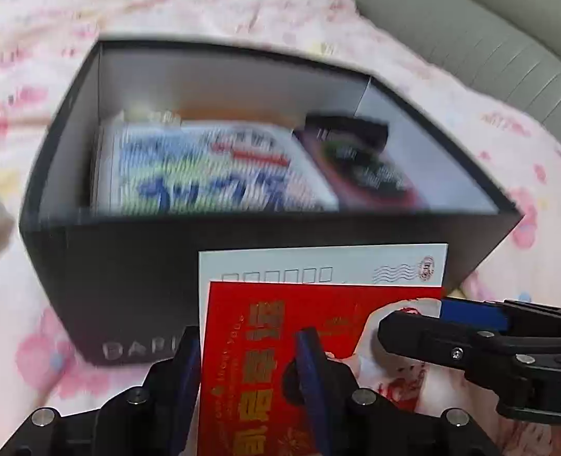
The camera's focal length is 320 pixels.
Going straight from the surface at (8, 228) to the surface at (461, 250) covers 30.2 cm.
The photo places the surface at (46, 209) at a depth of 8.6 cm.
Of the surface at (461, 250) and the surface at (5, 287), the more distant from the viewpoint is the surface at (461, 250).
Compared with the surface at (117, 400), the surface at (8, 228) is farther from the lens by 9.2 cm.
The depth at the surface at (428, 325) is 11.9 cm.
